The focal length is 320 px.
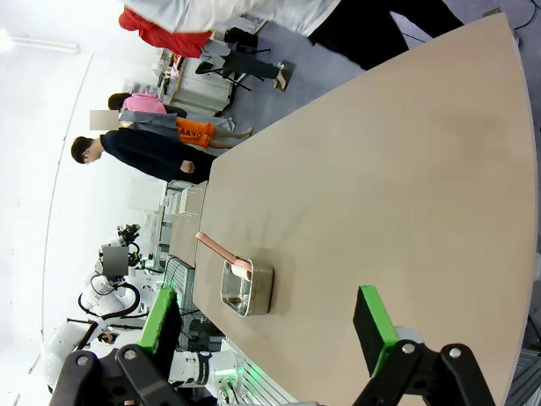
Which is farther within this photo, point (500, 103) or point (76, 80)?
point (76, 80)

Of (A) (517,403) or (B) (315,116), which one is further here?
(A) (517,403)

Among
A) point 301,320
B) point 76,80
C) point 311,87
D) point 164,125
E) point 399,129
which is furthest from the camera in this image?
point 76,80

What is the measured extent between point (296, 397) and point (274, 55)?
134.00 inches

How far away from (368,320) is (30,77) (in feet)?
18.159

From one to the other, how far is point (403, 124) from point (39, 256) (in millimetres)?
4850

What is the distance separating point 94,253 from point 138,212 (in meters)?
0.889

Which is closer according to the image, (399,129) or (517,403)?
(399,129)

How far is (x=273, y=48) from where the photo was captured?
10.899ft

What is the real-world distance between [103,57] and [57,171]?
191.1 cm

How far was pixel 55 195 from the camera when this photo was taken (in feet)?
12.642

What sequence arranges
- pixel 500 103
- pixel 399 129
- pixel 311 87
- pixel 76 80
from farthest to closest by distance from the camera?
pixel 76 80, pixel 311 87, pixel 399 129, pixel 500 103

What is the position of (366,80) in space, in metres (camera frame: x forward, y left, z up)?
(0.515, -0.167, 0.214)

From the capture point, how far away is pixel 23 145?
363.1 cm

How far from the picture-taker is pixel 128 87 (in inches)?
172.91

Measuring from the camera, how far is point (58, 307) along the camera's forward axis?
3.738 m

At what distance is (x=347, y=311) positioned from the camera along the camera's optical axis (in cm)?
45.5

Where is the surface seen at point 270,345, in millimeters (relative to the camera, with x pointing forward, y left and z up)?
(629, 1, -299)

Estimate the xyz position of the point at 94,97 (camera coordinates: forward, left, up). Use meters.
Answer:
(4.154, 2.655, 1.606)

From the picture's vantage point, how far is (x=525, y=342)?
806 millimetres

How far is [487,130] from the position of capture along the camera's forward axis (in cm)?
29.8

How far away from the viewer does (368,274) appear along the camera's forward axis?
1.423ft

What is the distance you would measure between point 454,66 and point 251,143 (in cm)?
67.4
